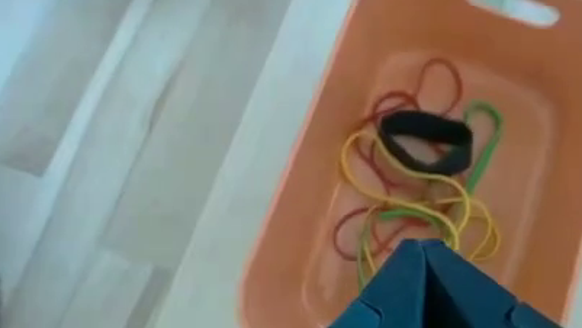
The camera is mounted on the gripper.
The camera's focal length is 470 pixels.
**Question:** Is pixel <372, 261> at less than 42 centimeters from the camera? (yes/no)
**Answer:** Yes

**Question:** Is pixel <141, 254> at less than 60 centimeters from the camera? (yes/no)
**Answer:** Yes

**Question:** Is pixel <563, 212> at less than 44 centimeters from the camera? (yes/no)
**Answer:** Yes

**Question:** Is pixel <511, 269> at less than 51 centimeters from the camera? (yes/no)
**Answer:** Yes

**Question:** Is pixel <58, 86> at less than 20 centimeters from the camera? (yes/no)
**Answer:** No

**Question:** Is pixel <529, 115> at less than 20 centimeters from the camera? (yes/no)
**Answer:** No

